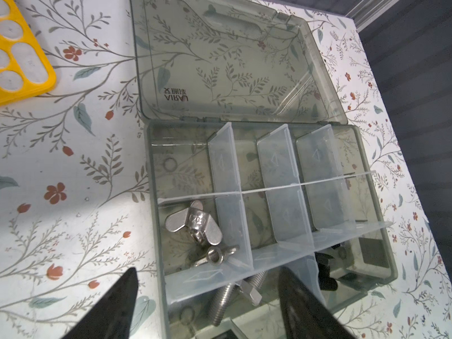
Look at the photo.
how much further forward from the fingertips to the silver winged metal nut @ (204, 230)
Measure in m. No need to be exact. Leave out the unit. 0.07
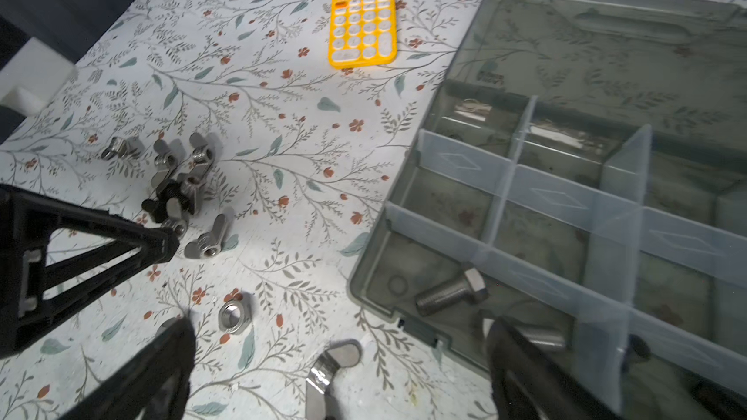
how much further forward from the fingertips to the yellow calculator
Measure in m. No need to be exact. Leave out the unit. 0.36
